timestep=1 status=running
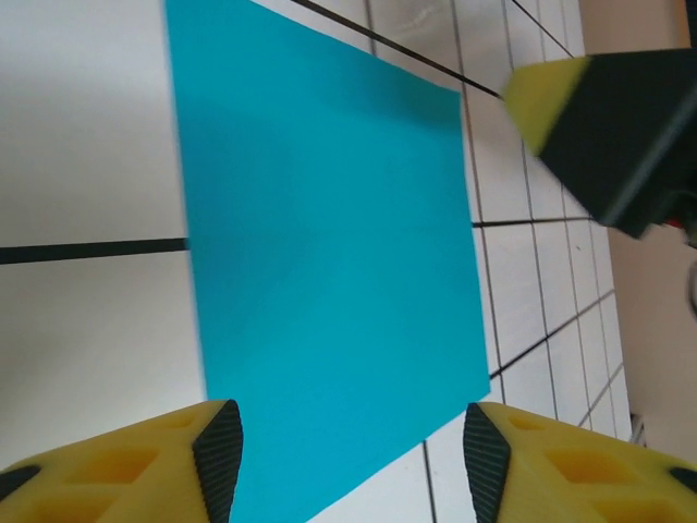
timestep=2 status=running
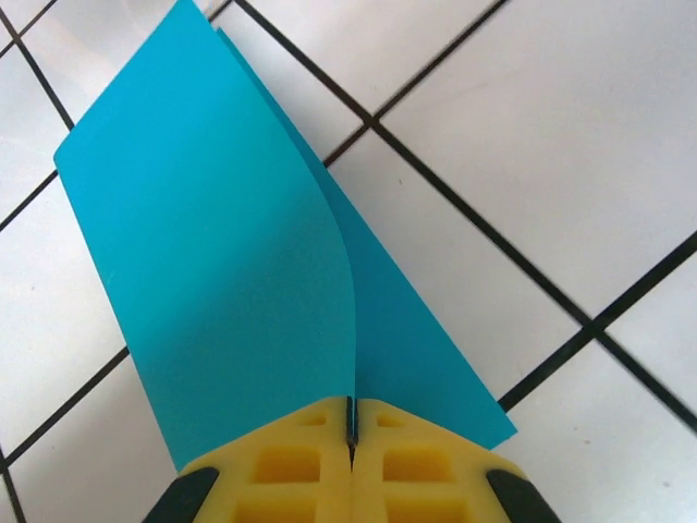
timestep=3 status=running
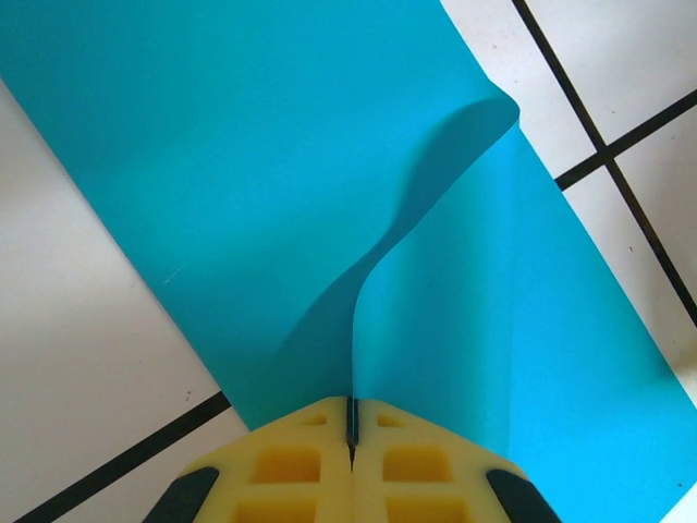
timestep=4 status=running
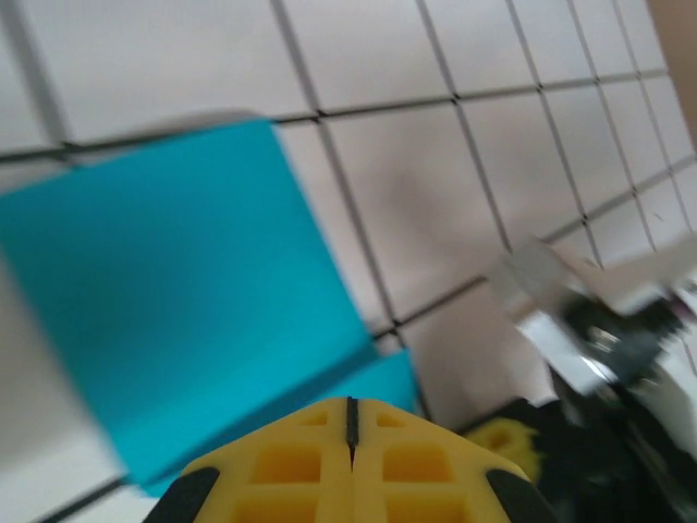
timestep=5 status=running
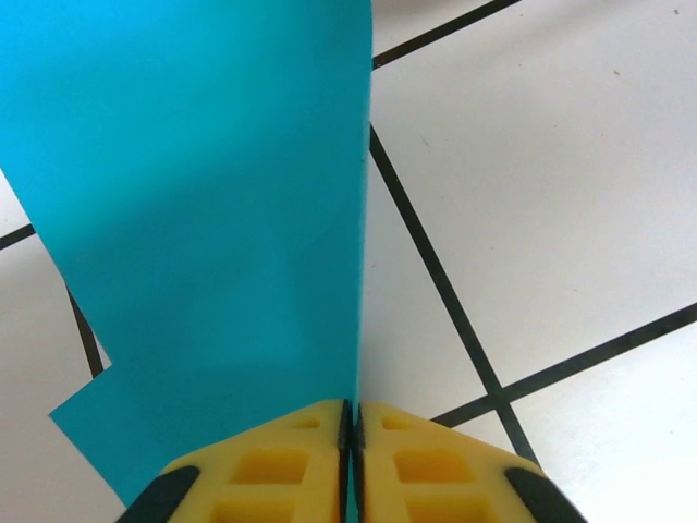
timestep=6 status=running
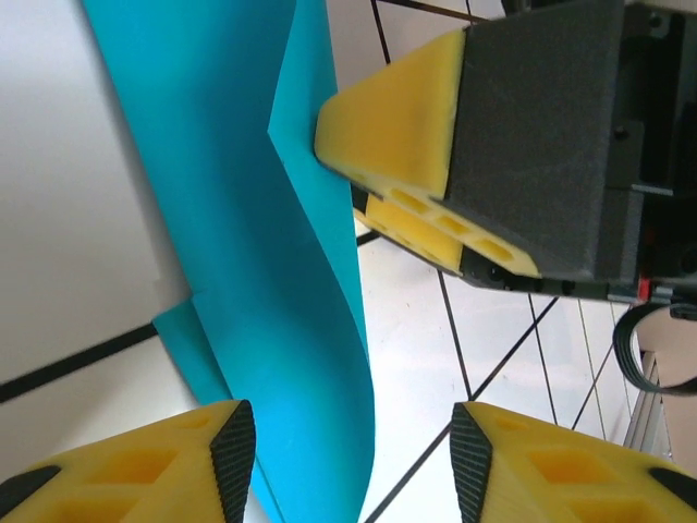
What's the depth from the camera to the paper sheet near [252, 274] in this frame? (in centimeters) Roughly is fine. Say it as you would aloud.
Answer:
Twelve centimetres
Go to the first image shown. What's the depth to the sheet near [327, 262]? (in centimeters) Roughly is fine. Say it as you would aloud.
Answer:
Eighteen centimetres
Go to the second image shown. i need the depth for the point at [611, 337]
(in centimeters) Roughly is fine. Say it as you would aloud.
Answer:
Twelve centimetres
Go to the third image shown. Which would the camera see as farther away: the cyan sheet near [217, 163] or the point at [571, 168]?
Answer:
The point at [571, 168]
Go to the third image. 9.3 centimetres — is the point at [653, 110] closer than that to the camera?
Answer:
No
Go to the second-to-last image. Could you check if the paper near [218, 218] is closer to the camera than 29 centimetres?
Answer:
Yes
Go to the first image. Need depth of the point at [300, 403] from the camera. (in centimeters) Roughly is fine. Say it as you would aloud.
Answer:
Sixteen centimetres
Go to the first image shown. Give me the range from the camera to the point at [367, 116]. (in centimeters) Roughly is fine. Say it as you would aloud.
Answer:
Twenty-one centimetres
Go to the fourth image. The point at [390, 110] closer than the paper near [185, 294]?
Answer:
No
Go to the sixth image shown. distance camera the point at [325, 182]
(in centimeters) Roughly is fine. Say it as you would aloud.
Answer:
Eleven centimetres
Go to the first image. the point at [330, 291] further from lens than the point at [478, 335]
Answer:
No
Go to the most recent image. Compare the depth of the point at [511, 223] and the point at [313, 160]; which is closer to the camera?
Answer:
The point at [511, 223]
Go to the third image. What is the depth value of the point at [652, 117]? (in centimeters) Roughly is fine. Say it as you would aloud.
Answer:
Thirteen centimetres
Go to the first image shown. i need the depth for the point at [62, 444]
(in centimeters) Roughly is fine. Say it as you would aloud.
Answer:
Eleven centimetres
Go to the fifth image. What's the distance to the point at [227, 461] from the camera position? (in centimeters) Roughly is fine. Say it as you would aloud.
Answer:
Six centimetres
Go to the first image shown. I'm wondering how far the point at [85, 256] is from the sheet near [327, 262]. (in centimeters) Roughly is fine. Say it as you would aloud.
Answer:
Nine centimetres
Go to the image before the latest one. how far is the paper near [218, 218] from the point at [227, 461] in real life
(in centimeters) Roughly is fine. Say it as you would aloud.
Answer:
Eight centimetres
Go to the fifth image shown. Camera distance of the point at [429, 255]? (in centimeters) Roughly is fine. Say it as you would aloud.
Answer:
Twelve centimetres
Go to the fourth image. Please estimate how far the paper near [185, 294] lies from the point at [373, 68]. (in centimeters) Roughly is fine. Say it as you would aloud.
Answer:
Fifteen centimetres
